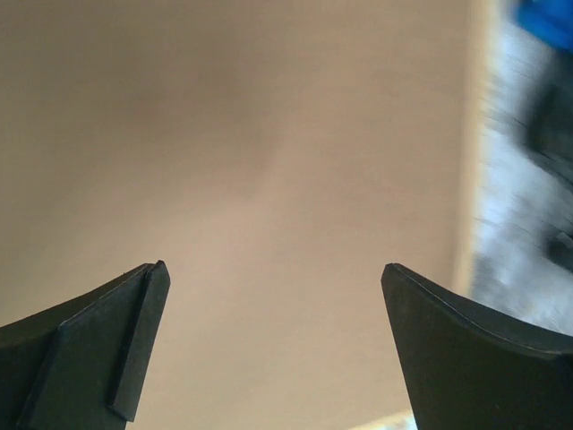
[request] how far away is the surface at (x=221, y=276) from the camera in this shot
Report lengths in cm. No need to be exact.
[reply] 27 cm.
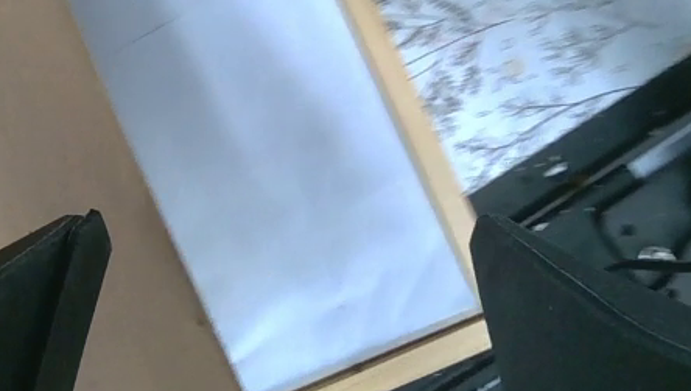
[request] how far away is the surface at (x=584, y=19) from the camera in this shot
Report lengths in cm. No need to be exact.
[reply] 36 cm.
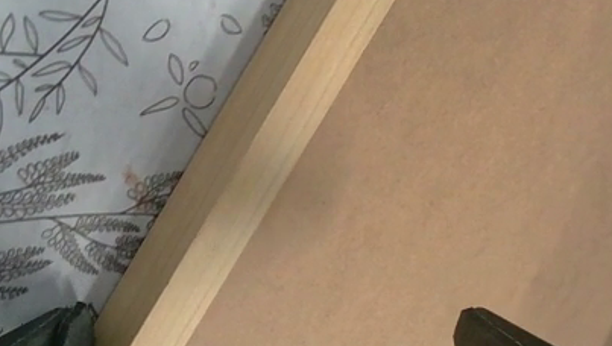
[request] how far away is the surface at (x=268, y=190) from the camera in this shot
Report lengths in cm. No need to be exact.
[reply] 15 cm.
